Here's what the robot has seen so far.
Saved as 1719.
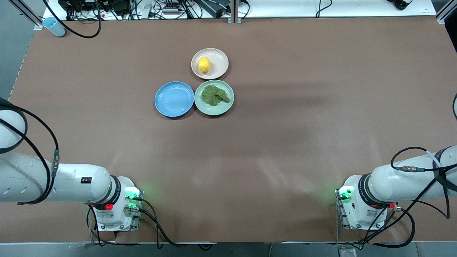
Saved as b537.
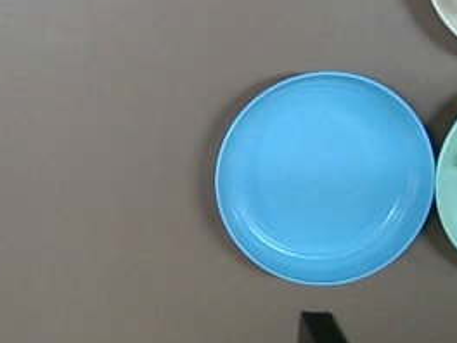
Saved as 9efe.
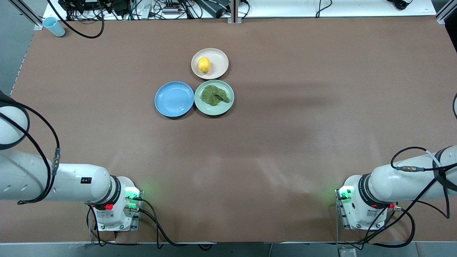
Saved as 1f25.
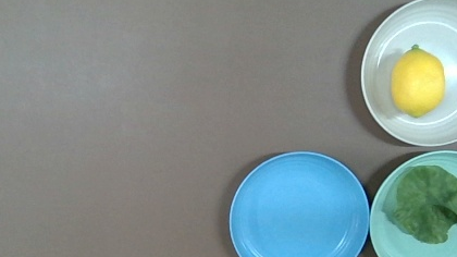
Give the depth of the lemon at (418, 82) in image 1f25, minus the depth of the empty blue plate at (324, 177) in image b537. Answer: -9.4 centimetres.
